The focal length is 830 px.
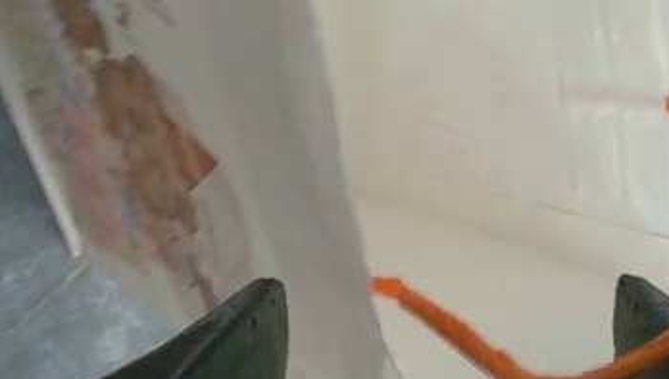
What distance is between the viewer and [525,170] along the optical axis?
29.1cm

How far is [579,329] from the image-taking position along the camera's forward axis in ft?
0.884

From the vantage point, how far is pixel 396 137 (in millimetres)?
349

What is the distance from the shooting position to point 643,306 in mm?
121

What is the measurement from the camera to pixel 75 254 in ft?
1.371

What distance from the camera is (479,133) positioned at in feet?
0.996

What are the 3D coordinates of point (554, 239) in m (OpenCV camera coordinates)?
(0.080, 0.018, 0.294)

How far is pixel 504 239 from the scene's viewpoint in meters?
0.317

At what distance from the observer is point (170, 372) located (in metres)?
0.101

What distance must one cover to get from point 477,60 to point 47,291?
24.3cm

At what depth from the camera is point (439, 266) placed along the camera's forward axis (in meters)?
0.321

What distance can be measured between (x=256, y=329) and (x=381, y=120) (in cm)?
23.4

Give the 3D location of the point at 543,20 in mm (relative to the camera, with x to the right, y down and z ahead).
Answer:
(65, -53, 253)

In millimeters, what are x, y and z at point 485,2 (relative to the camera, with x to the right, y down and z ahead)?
(50, -62, 272)
